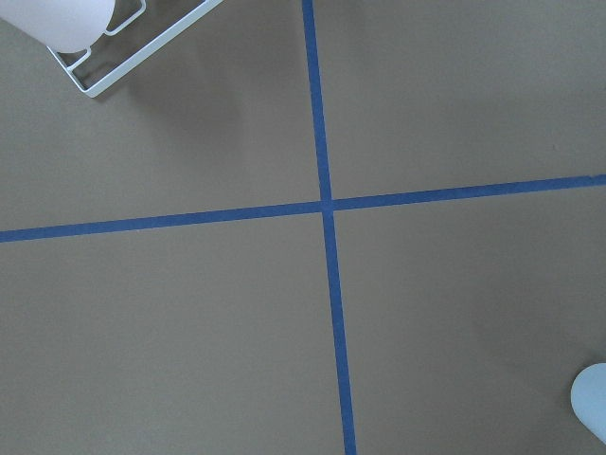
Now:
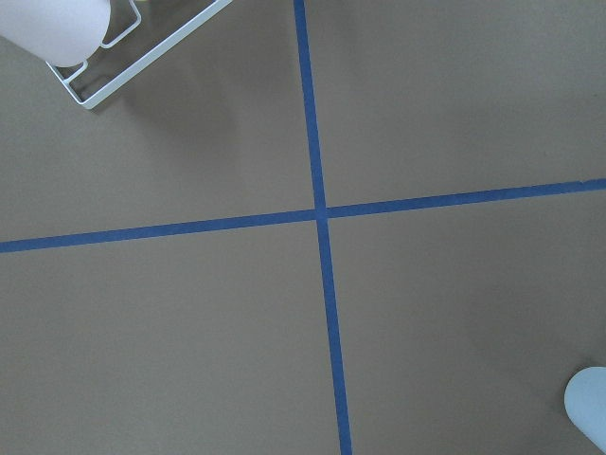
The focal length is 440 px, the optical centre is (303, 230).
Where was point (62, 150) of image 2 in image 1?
[64, 138]
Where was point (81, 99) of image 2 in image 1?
[85, 86]
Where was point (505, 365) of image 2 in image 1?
[511, 361]
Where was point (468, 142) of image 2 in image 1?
[477, 135]
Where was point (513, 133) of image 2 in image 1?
[523, 126]
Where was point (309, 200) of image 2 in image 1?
[315, 192]
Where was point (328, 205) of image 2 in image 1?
[334, 197]
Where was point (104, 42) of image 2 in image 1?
[108, 29]
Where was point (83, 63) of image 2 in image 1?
[87, 51]
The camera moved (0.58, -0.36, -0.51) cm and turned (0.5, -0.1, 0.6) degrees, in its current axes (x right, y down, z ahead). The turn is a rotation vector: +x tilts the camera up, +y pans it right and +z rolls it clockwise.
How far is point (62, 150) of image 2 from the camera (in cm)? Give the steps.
In image 1: (64, 138)
Lens distortion: small
Corrected for the turn = (64, 138) rotated by (-0.5, 0.1, -0.6) degrees = (64, 145)
Disparity in y = 145 − 150 = -5 px, too small to triangulate
Depth ≈ 41.3 cm
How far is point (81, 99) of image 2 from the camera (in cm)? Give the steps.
In image 1: (85, 86)
Lens distortion: small
Corrected for the turn = (85, 86) rotated by (-0.5, 0.1, -0.6) degrees = (85, 93)
Disparity in y = 93 − 99 = -6 px, too small to triangulate
Depth ≈ 41.4 cm
